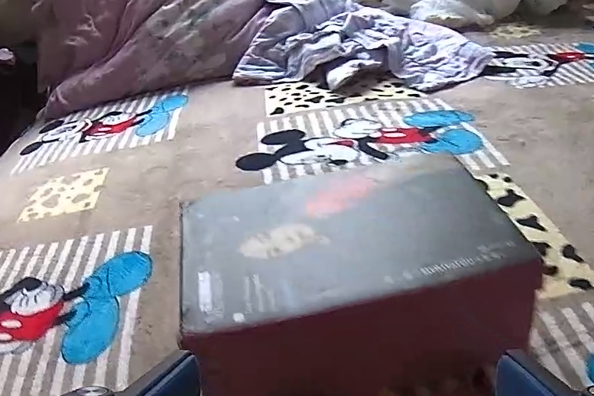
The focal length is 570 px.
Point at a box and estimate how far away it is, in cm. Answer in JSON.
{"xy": [335, 287], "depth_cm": 41.8}
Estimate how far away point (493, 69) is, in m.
1.146
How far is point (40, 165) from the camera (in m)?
0.950
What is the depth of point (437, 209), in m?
0.492
